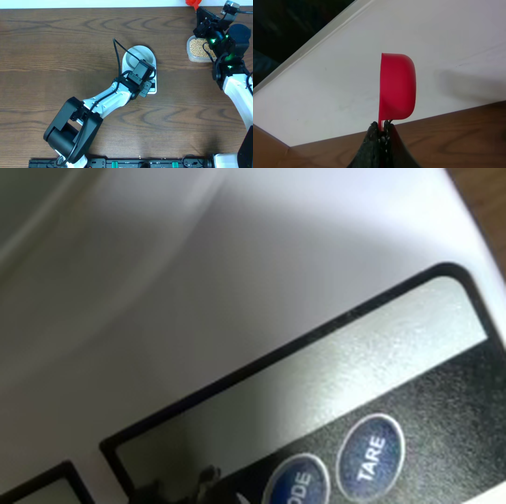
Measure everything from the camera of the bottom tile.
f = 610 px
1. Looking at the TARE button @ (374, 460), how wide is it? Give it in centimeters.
1.1
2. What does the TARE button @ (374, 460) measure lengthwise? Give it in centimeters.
1.6
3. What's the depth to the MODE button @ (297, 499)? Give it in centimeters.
10.4
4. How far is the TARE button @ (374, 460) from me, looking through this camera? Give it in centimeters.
10.4
